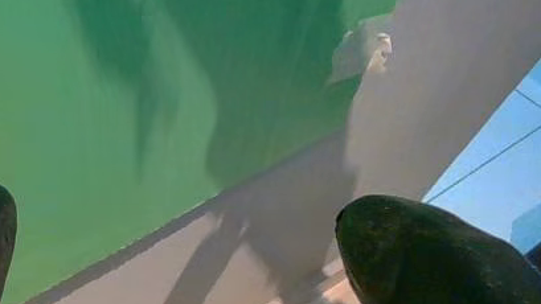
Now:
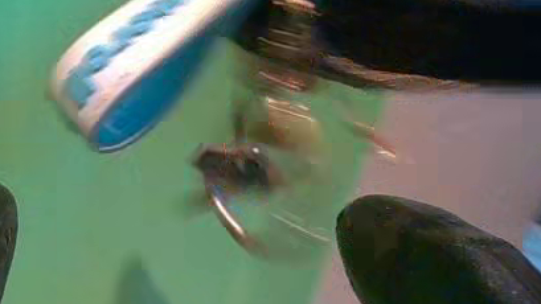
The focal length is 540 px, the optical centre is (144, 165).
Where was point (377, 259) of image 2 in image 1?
on the gripper
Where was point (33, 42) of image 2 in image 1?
out of view
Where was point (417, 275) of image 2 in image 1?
on the gripper
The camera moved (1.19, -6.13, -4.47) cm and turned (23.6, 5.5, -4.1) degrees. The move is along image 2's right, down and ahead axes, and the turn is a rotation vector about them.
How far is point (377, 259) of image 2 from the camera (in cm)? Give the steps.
In image 1: it moves with the camera, so can't triangulate
Estimated depth ≈ 9.1 cm
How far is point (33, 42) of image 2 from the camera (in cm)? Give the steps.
In image 1: out of view, so can't triangulate
Estimated depth ≈ 16.3 cm
